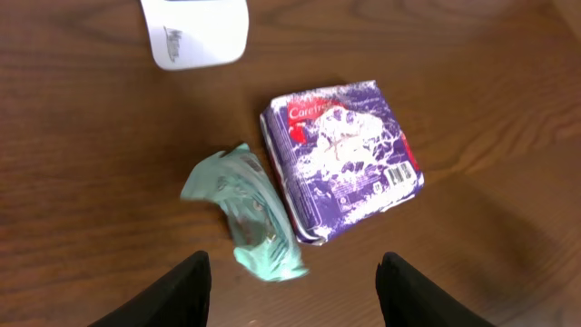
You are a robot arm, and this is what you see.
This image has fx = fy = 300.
From the camera's view, does the white barcode scanner add to the count of things on the gripper's right side?
no
Once the photo is flipped left to right, which side of the frame holds the white barcode scanner, left or right?
right
If the camera image were flipped horizontally, on which side of the teal packet at (229, 182) would the purple packet at (349, 173) appear, left or right?
left
If the camera image is displayed rotated a half-turn, which side, left or right, would the purple packet at (349, 173) be on relative to the teal packet at (229, 182)?
left
A horizontal line sweeps down the photo from the top edge. Which of the white barcode scanner or the teal packet at (229, 182) does it touch first?
the white barcode scanner
